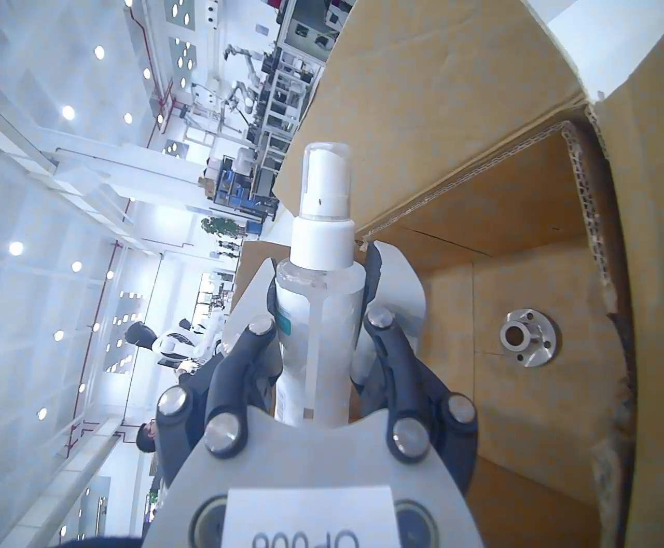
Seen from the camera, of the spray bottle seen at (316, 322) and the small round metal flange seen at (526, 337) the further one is the small round metal flange.
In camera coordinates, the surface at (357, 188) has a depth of two hundred thirty-five millimetres.
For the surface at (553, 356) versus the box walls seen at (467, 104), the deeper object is the surface at (553, 356).
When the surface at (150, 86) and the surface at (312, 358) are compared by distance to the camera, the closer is the surface at (312, 358).
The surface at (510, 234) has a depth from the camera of two hundred nineteen millimetres.
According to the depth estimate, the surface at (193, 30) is five thousand nine millimetres from the camera.
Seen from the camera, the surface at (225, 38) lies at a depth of four thousand nine hundred twenty-six millimetres.
